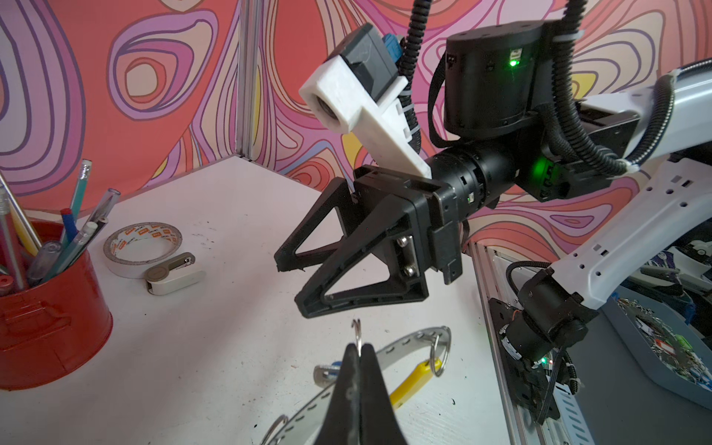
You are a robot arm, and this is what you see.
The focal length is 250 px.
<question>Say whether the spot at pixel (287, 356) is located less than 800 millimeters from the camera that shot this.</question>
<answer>yep</answer>
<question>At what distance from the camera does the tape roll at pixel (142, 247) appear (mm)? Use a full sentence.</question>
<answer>As far as I can tell, the tape roll at pixel (142, 247) is 390 millimeters from the camera.</answer>
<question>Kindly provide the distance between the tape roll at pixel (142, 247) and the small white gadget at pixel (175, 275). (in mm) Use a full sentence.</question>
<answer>A straight line from the tape roll at pixel (142, 247) to the small white gadget at pixel (175, 275) would be 105 millimeters long.</answer>
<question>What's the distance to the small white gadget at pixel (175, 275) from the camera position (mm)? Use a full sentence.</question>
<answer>The camera is separated from the small white gadget at pixel (175, 275) by 342 millimeters.</answer>
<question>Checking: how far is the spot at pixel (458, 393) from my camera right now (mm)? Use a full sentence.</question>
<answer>The spot at pixel (458, 393) lies at roughly 355 millimeters from the camera.</answer>
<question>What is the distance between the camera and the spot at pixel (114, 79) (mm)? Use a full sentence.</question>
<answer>The distance from the camera to the spot at pixel (114, 79) is 418 millimeters.</answer>
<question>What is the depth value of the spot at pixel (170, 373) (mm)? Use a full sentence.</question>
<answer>The spot at pixel (170, 373) appears at a camera distance of 276 millimeters.</answer>
